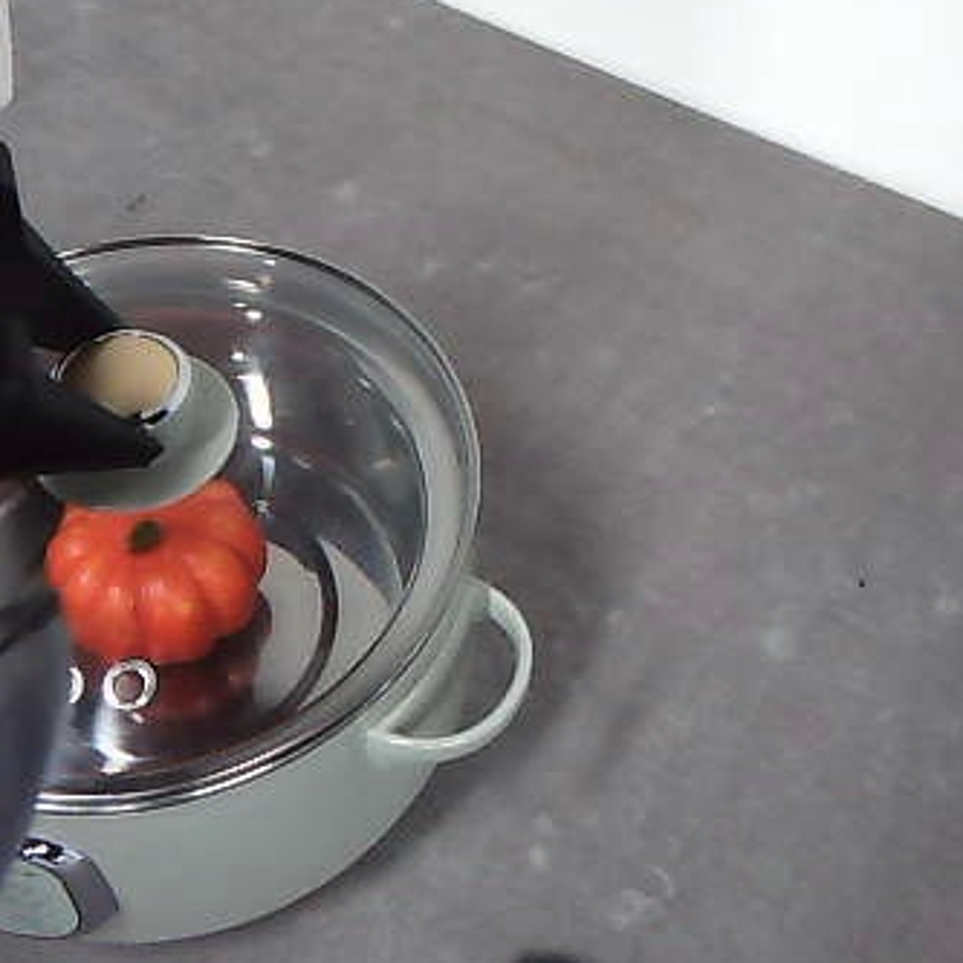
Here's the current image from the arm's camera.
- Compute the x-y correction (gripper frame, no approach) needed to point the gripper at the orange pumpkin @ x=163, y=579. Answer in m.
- 0.133 m left, 0.171 m down
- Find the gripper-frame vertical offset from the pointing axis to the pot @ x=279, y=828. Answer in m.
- 0.224 m down
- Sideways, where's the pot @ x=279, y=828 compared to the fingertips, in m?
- 0.082 m left
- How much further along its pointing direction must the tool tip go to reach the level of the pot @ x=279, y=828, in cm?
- 23.4 cm
